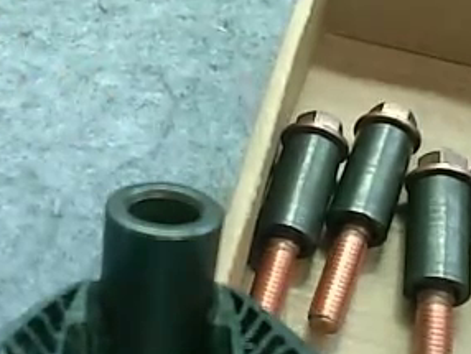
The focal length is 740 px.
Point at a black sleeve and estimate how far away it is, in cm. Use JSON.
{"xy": [160, 287], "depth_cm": 11.3}
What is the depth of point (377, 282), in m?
0.21
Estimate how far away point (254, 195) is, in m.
0.17
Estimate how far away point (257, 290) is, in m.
0.20
